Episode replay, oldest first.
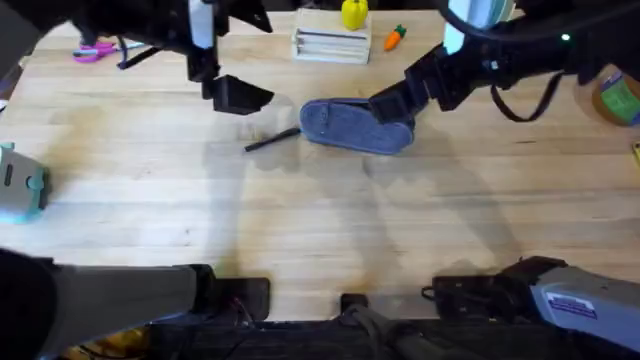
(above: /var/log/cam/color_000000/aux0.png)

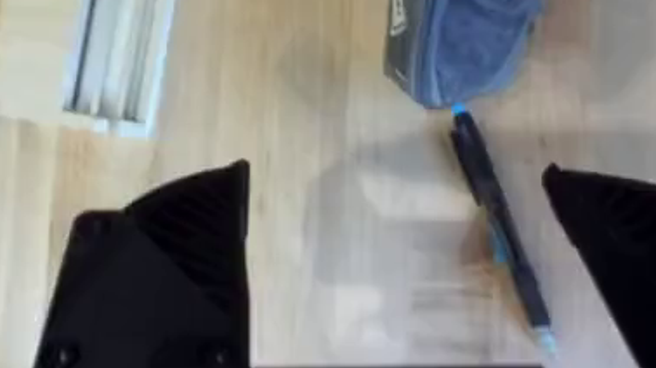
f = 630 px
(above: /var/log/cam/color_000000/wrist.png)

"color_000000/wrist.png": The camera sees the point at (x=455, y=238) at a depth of 39.4 centimeters.
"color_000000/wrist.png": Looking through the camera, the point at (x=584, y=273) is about 37.5 centimeters away.
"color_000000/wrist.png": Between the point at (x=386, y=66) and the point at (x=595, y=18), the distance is 11.9 centimeters.
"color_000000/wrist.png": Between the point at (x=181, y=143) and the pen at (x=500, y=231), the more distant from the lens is the point at (x=181, y=143).
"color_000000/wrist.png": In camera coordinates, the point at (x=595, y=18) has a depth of 37.5 centimeters.
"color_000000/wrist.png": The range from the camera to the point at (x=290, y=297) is 42.0 centimeters.
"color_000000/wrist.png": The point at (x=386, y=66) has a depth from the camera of 39.5 centimeters.
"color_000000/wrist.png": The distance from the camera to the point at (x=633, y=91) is 37.0 centimeters.
